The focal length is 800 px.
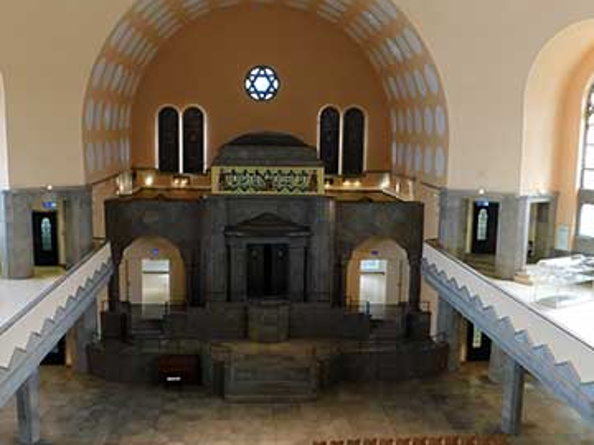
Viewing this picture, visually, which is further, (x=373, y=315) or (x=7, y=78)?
(x=373, y=315)

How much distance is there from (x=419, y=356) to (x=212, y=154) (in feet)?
40.9

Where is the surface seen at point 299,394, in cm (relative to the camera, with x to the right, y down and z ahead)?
(7, 484, 2223)

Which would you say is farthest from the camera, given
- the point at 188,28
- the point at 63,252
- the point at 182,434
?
the point at 188,28

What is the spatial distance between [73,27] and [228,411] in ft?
36.6

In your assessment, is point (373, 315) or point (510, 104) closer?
point (510, 104)

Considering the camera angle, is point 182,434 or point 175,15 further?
point 175,15

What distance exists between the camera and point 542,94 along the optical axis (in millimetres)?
22729

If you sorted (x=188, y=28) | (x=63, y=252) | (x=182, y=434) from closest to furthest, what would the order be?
(x=182, y=434), (x=63, y=252), (x=188, y=28)

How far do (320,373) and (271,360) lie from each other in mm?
1495

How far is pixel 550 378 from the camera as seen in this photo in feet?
50.7

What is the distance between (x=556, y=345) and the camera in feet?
50.1

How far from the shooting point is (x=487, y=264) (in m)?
24.9

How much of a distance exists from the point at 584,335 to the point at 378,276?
16.3 m

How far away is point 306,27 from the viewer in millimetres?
31235

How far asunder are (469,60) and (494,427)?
32.6 ft

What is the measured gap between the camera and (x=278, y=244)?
1043 inches

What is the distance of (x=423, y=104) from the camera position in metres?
25.9

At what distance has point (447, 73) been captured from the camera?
22.6 metres

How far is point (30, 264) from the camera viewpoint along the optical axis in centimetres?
2218

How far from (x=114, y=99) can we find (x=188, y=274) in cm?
633

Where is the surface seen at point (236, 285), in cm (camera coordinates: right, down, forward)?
(-197, 208, 2602)

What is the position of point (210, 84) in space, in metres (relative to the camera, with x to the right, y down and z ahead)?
(-3.37, -5.34, 31.28)
